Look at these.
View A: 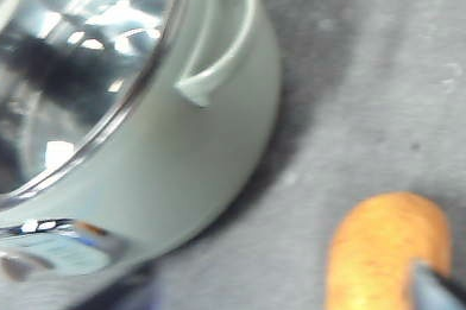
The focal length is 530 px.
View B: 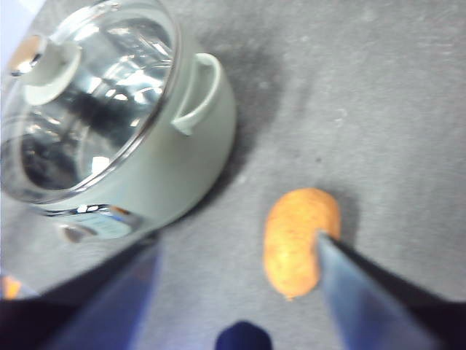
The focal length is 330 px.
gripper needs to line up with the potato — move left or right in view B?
right

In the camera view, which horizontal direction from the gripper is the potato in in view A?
right

